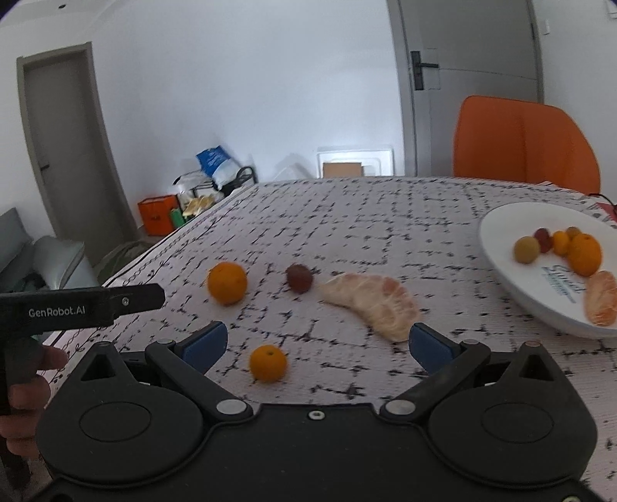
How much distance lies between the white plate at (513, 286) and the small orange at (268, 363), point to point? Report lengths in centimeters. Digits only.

17.1

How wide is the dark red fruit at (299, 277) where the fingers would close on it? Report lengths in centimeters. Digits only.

2.4

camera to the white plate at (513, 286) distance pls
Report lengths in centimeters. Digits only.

16.3

